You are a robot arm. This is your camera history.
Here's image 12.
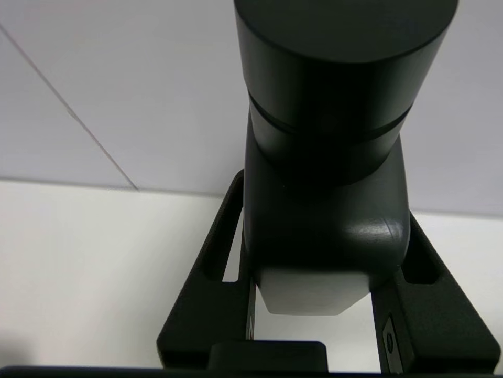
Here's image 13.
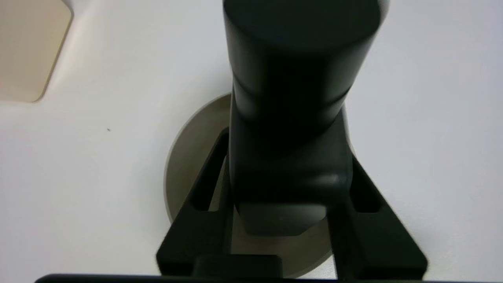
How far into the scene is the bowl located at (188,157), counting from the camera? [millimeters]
Approximately 166 millimetres
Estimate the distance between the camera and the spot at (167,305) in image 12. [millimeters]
Approximately 317 millimetres
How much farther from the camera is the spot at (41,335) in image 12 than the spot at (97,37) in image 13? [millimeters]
48 millimetres
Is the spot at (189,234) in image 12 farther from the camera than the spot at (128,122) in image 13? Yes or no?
Yes
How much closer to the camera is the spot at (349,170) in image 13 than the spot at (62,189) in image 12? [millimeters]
352 millimetres
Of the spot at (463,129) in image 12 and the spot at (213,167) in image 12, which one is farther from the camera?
The spot at (213,167) in image 12
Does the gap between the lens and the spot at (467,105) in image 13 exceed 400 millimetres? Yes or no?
No
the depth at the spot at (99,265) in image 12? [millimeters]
Approximately 357 millimetres
